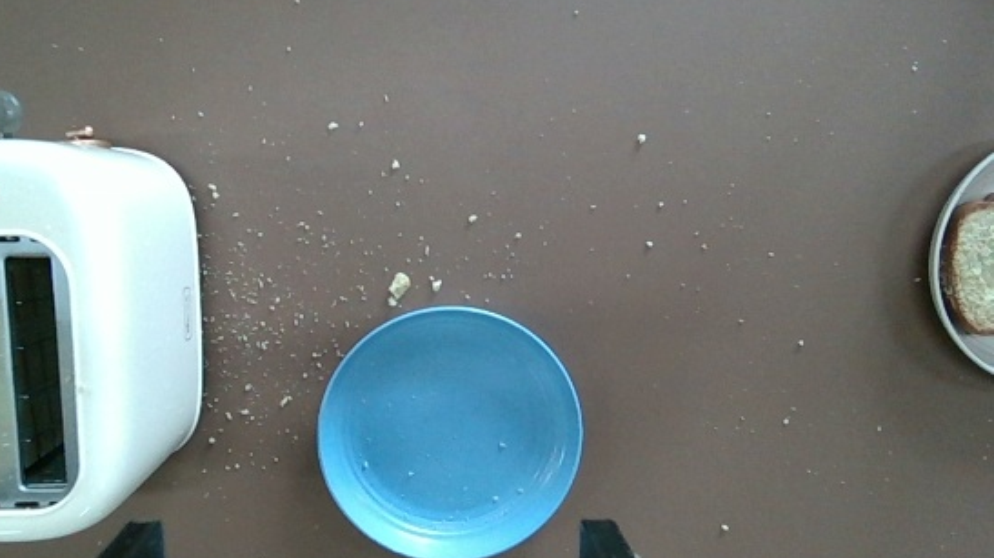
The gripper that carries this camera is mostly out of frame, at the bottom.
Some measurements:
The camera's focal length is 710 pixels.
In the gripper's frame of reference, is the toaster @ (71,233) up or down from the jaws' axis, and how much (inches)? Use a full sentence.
The up/down offset of the toaster @ (71,233) from the tool axis, in gripper coordinates, is 2.5 in up.
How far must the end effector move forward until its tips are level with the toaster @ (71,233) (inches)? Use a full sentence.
The fingertips would come level with the toaster @ (71,233) after a forward move of 8.2 in.
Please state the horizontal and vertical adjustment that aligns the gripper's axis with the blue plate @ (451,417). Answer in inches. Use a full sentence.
To line the gripper up with the blue plate @ (451,417) in its own frame, it should move 1.4 in to the right and 3.3 in down.
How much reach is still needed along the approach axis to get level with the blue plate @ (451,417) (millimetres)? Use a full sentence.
For the fingertips to be even with the blue plate @ (451,417), the arm must advance 370 mm.
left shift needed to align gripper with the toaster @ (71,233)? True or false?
True
